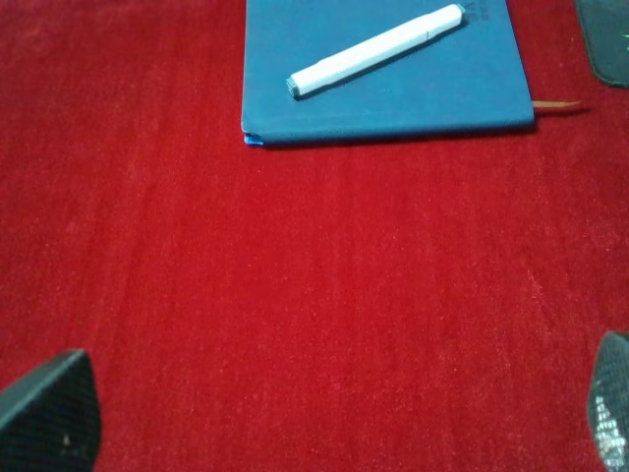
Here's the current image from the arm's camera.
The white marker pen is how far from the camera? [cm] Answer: 45.4 centimeters
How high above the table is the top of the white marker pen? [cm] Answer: 3.0 centimeters
